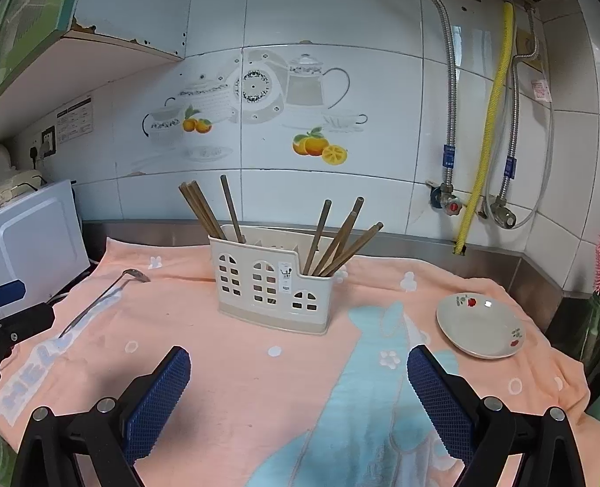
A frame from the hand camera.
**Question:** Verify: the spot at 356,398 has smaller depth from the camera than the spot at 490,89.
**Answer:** yes

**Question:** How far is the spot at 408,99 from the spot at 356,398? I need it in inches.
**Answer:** ~19.3 in

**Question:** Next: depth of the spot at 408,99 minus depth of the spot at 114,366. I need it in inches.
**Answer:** ~4.3 in

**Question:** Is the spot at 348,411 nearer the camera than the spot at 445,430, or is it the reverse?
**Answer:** the spot at 445,430

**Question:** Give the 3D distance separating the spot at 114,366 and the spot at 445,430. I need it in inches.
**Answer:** ~16.7 in

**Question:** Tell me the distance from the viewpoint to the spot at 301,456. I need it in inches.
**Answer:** ~8.7 in

